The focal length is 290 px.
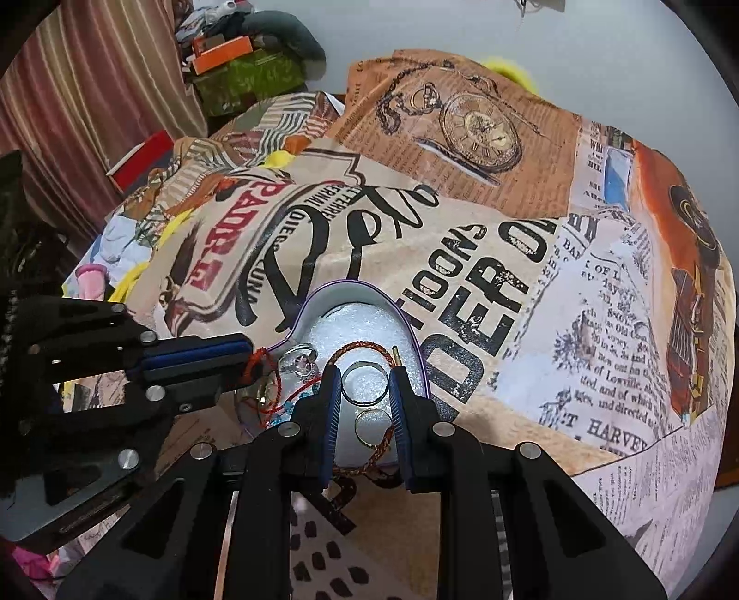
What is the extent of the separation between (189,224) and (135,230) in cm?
45.9

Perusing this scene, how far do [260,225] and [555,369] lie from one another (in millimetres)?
227

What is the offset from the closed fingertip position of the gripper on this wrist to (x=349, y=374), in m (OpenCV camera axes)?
(-0.007, -0.001, 0.012)

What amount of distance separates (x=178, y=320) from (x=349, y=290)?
0.13 metres

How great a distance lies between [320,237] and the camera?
0.20 m

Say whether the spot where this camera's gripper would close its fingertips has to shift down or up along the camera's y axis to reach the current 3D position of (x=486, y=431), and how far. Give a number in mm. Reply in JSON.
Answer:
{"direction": "down", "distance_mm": 32}

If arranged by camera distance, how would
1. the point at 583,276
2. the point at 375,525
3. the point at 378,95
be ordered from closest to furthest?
1. the point at 375,525
2. the point at 583,276
3. the point at 378,95

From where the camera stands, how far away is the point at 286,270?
18.7cm

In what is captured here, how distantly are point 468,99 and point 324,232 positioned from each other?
326 mm

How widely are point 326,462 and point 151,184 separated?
87.5cm

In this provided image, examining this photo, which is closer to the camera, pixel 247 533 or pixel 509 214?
pixel 247 533

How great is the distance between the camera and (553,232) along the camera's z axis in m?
0.18

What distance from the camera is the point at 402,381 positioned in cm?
10.8

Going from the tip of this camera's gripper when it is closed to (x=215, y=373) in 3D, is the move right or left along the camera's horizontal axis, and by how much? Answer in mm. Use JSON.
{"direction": "left", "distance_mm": 59}

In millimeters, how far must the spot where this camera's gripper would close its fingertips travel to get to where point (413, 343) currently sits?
32

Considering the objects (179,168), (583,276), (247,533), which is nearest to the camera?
(247,533)

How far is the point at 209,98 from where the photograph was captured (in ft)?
3.46

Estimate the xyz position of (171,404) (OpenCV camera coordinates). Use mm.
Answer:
(-67, 35, 81)

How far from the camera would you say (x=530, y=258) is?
176 millimetres

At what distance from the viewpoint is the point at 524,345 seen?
150 millimetres

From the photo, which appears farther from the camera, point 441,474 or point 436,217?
point 436,217

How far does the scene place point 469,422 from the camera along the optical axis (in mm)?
139

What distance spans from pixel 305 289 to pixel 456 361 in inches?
4.12

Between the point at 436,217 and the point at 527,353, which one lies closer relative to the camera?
the point at 527,353

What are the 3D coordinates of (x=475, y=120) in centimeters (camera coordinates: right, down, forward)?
(16.2, -26.0, 31.6)

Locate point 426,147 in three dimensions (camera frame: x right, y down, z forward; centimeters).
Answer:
(8.4, -20.2, 31.8)

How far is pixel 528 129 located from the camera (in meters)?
0.33
